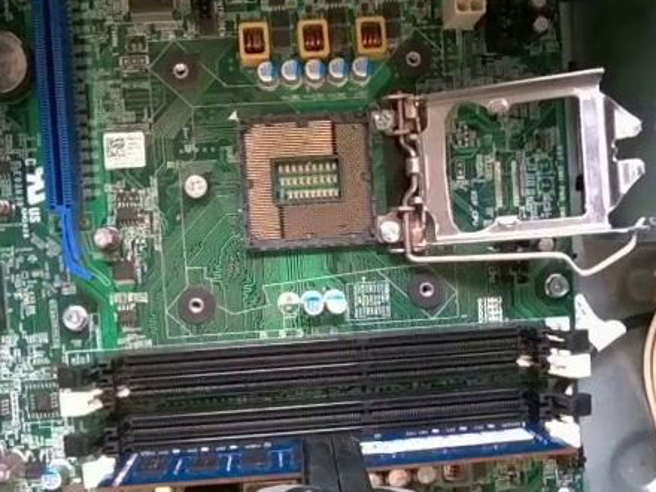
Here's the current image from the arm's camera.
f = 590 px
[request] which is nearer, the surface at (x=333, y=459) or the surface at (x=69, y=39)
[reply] the surface at (x=333, y=459)
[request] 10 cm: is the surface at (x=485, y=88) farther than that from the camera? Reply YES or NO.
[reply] YES
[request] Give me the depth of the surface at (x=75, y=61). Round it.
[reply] 19 cm
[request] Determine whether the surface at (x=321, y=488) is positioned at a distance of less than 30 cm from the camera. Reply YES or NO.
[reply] YES
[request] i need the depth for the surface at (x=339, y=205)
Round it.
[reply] 19 cm
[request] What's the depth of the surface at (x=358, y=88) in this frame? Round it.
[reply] 19 cm
